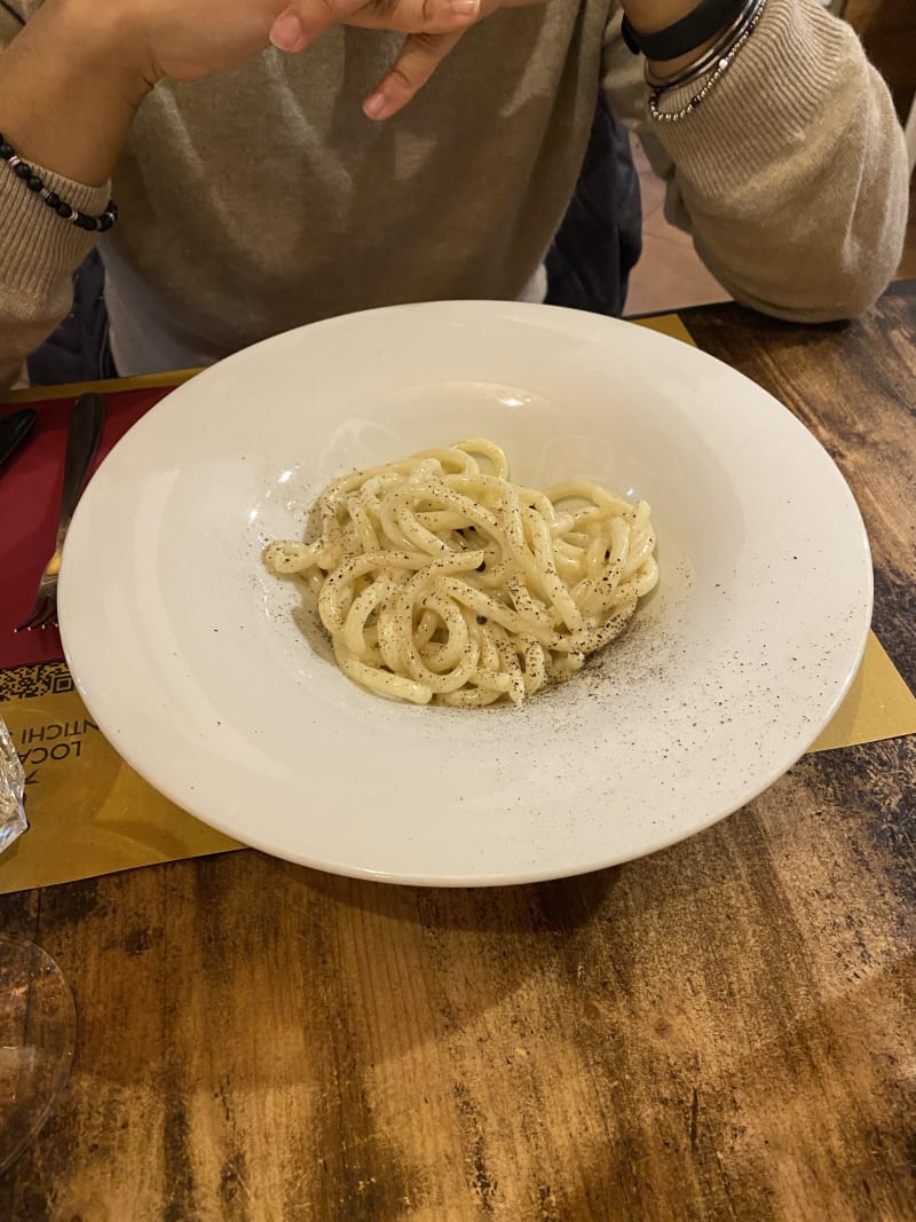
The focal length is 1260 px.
**Question:** How much distance separates the camera from the fork? Tell me briefly.
**Answer:** Maybe 53.7 centimetres.

**Question:** At what distance from the camera does the surface at x=292, y=353 appear? Tell me briefly.
**Answer:** That's 54.5 centimetres.

**Question:** What depth would a depth sensor at the camera report for the surface at x=442, y=574? Tell me briefly.
**Answer:** The depth is 50.3 centimetres.

**Question:** How far back from the lens is the surface at x=531, y=567? Tell me briefly.
**Answer:** The camera is 50.1 centimetres from the surface at x=531, y=567.

